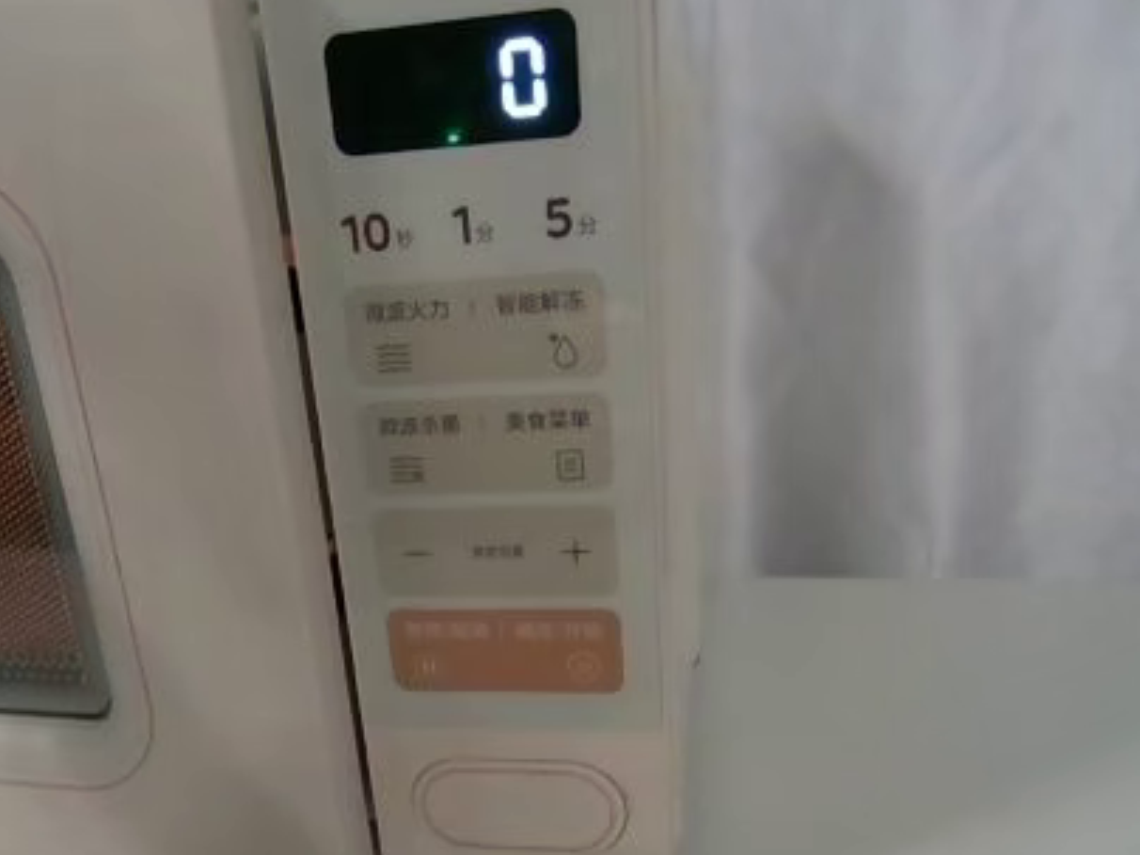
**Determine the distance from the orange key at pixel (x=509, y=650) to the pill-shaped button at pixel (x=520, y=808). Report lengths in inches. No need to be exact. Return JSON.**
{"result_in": 2}

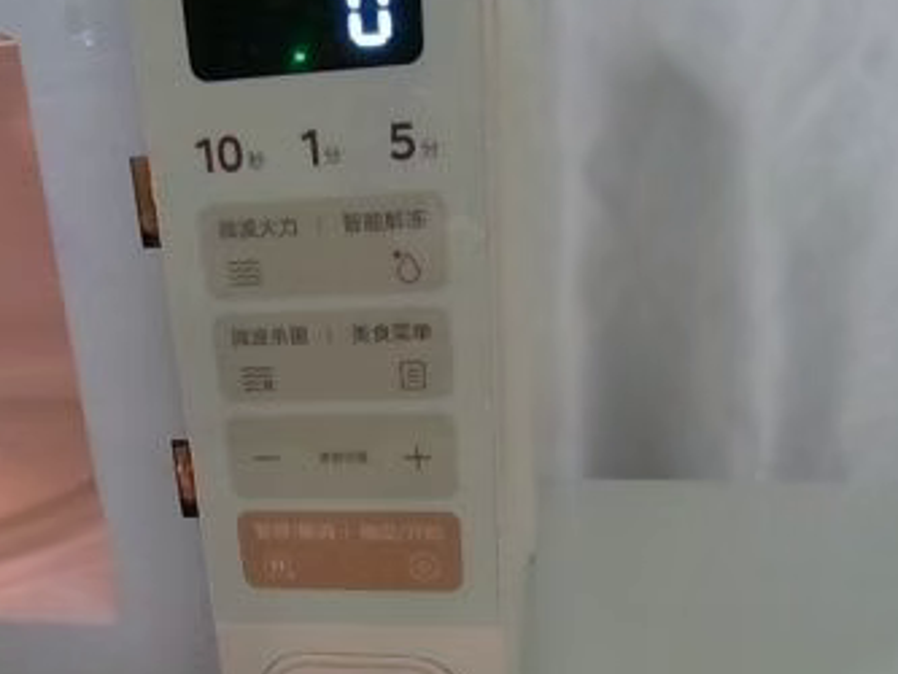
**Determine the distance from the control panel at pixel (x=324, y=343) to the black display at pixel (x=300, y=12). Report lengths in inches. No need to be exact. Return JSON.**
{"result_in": 3}

